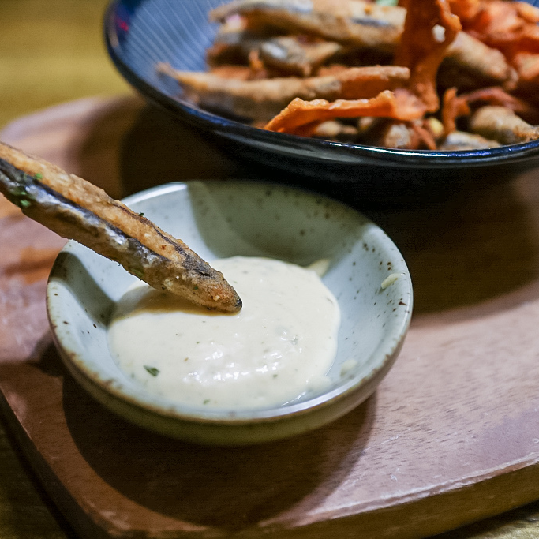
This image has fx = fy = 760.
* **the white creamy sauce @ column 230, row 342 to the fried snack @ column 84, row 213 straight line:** 4.7 cm
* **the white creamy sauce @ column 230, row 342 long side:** 5.6 cm
